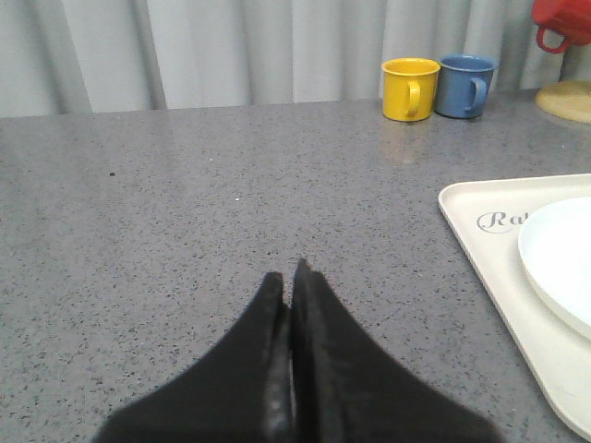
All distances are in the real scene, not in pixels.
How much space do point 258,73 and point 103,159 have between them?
26.9 cm

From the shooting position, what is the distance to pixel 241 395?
0.212 feet

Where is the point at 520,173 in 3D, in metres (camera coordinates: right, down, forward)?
(0.241, -0.030, 0.491)

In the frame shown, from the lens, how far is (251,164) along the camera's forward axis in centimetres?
53.4

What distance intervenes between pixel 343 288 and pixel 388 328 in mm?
49

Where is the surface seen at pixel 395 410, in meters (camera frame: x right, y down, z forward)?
(0.013, 0.028, 0.061)

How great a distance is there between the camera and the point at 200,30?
2.138 ft

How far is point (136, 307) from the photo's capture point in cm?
34.2

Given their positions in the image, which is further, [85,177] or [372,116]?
[372,116]

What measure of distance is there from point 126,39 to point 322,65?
0.939 ft

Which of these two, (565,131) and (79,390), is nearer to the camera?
(79,390)

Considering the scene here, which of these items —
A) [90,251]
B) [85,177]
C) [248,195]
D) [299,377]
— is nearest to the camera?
[299,377]

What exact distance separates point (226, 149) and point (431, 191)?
25.6 centimetres

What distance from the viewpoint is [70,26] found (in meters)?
0.637

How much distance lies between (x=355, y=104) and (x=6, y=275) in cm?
49.9

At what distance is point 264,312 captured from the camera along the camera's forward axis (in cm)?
9.7

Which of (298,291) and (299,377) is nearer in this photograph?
(299,377)

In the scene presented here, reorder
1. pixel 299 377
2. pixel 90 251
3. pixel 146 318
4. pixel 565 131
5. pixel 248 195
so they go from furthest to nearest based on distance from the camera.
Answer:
pixel 565 131
pixel 248 195
pixel 90 251
pixel 146 318
pixel 299 377

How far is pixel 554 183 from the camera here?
454 millimetres

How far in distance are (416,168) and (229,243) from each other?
9.21 inches

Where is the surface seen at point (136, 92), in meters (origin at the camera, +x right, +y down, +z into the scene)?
(-0.244, -0.165, 0.694)

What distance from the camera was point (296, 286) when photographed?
0.407 feet

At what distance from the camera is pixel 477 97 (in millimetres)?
590
